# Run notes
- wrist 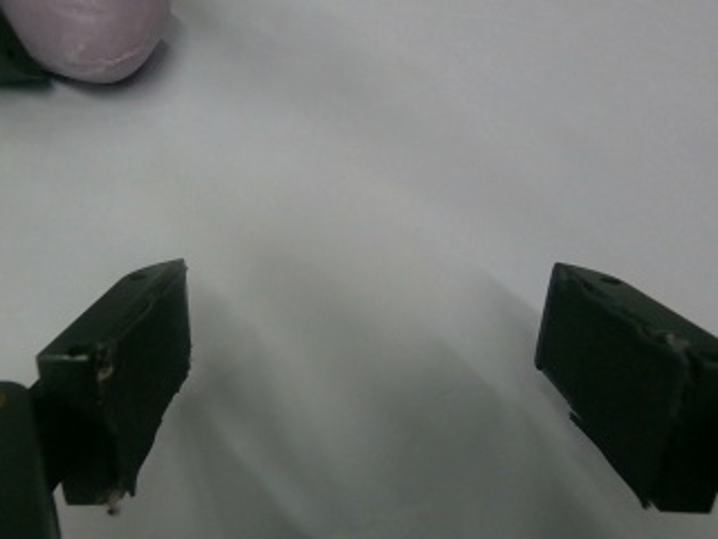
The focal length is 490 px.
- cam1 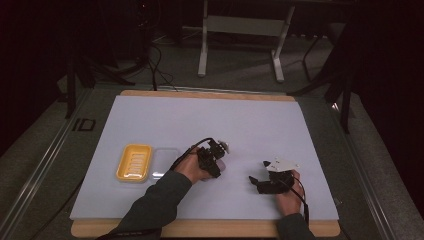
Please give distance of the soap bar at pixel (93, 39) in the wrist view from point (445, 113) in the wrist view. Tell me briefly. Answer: Looks like 117 millimeters.
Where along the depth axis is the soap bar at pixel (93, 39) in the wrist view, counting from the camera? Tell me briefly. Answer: Looks like 134 millimeters.
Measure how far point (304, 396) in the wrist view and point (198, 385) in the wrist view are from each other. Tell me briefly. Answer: Somewhere around 25 millimeters.
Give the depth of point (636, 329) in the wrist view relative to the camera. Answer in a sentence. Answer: I'd say 75 millimeters.
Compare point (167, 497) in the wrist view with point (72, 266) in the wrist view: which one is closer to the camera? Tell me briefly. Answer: Point (167, 497) in the wrist view, I think.
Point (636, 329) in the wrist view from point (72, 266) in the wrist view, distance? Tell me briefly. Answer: 123 millimeters
